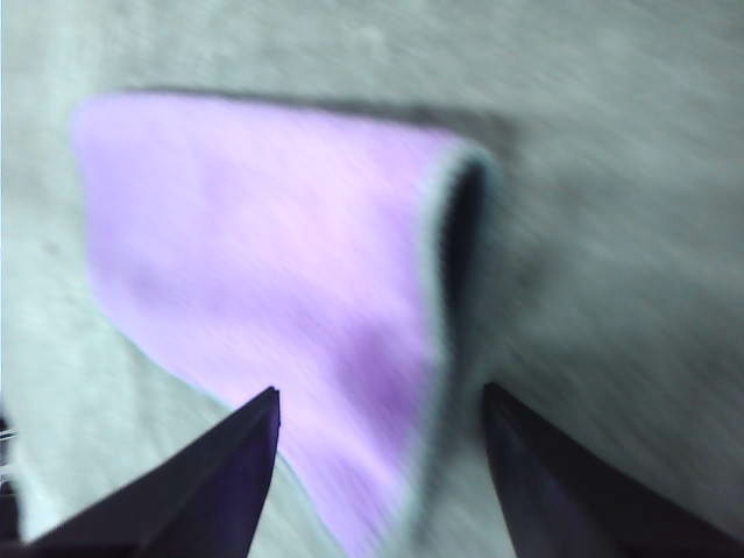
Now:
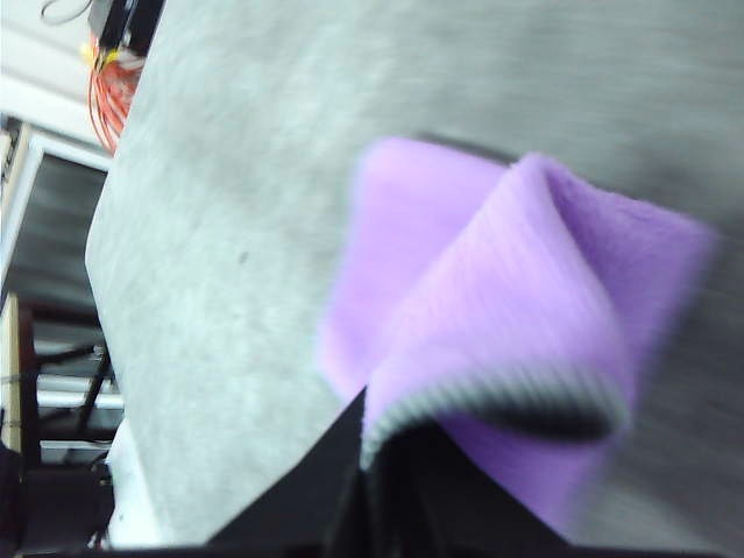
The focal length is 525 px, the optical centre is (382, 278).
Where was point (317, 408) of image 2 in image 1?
[113, 339]
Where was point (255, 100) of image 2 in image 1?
[29, 110]
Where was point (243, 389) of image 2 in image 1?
[72, 355]
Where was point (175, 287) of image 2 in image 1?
[15, 299]
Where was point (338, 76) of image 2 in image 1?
[70, 67]
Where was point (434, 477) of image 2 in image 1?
on the gripper
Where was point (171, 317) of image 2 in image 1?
[19, 326]
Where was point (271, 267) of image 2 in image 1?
[66, 246]
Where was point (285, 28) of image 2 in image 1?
[34, 40]
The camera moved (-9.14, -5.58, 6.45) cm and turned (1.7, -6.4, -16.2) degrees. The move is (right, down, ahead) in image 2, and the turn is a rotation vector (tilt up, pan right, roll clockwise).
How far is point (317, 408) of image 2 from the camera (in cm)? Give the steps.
In image 1: (113, 339)
Lens distortion: small
With the camera's turn undone = (113, 339) rotated by (-1.7, 6.4, 16.2) degrees = (174, 285)
Disparity in x = 174 - 317 = -143 px
Pixels from centre = 174 - 382 = -208 px
Depth = (focal length * move right - pixels from centre * move ahead) / disparity = (525 * (-9.14) - (-208) * 6.45) / (-143) = (-4798.5 - (-1341.6)) / (-143) = -3456.9 / (-143) = 24.2 cm
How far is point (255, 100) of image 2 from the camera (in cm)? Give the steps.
In image 1: (29, 110)
Lens distortion: small
With the camera's turn undone = (29, 110) rotated by (-1.7, 6.4, 16.2) degrees = (164, 59)
Disparity in x = 164 - 255 = -91 px
Pixels from centre = 164 - 382 = -218 px
Depth = (focal length * move right - pixels from centre * move ahead) / disparity = (525 * (-9.14) - (-218) * 6.45) / (-91) = (-4798.5 - (-1406.1)) / (-91) = -3392.4 / (-91) = 37.3 cm
